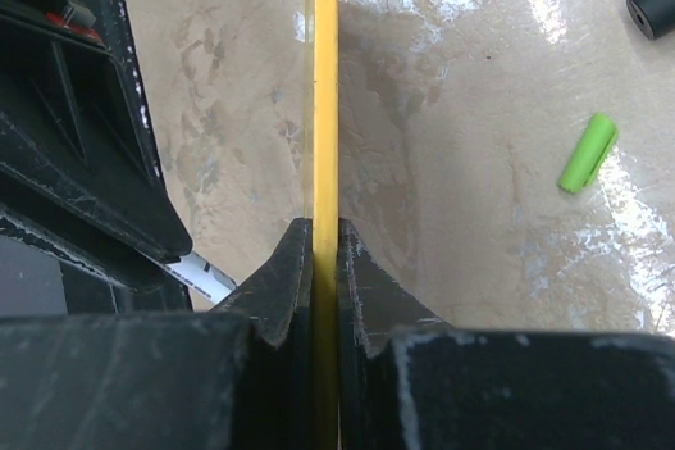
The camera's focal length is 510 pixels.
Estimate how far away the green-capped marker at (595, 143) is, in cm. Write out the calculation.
Real size ≈ 4.2 cm
Endpoints: (571, 192), (609, 117)
Apparent size = √((609 − 571)² + (192 − 117)²) = 84 px
Distance = focal length × real size ÷ apparent size = 510 × 4.2 ÷ 84 = 25.5 cm
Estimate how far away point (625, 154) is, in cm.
25.5
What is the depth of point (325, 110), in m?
0.114
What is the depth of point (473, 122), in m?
0.286
